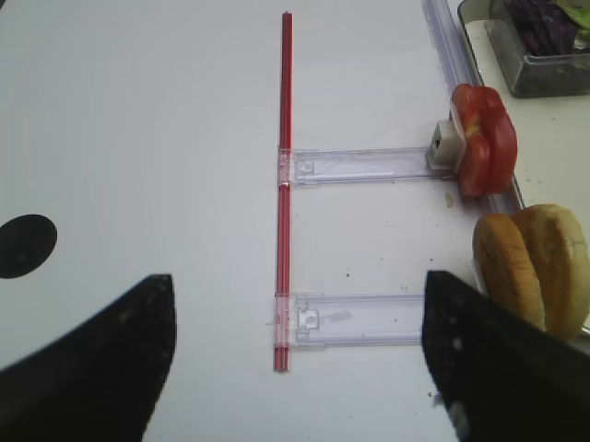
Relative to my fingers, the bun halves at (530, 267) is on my right.
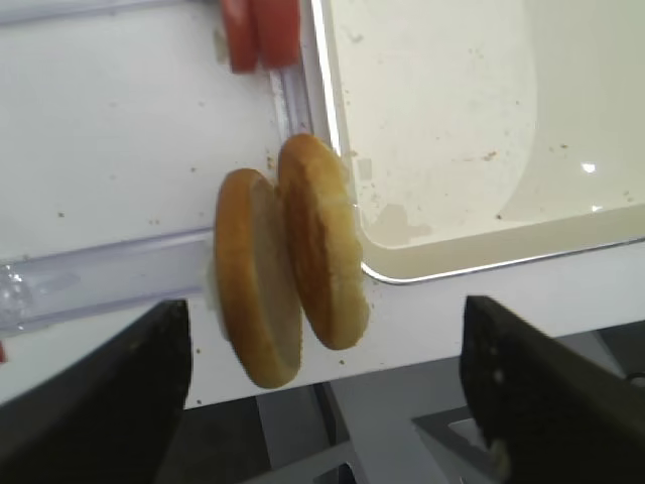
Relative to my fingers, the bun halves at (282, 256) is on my left.
